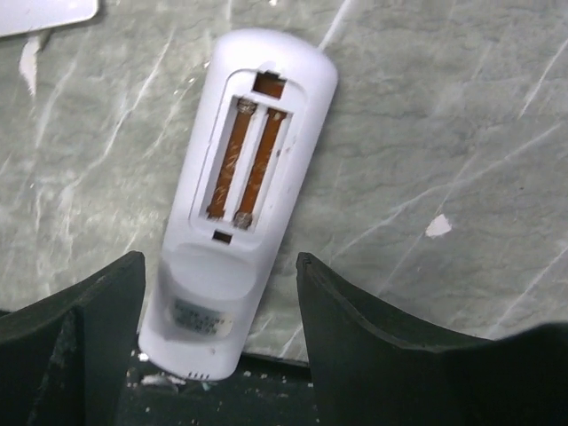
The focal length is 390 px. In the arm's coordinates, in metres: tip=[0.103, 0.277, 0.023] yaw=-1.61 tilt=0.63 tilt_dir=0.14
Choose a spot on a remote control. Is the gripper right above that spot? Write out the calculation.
Remote control: at (241, 204)
Spot straight below the gripper: (218, 259)
Gap right in the image ≈ 0.008 m
Gap up in the image ≈ 0.020 m
Image right, in the arm's axes = (cos(yaw), sin(yaw)) = (cos(-1.61), sin(-1.61)) = (-0.039, -0.999)
Image up, in the arm's axes = (-sin(yaw), cos(yaw)) = (0.999, -0.039)
Move = gap right · image right + gap up · image up = 0.008 · (-0.039, -0.999) + 0.020 · (0.999, -0.039) = (0.020, -0.009) m
Goal = tip + move = (0.103, 0.277) + (0.020, -0.009) = (0.123, 0.268) m
Length of the move = √(0.020² + (-0.009)²) = 0.022 m
Lined up (within 0.02 m)? 0.022 ≥ 0.02, so no
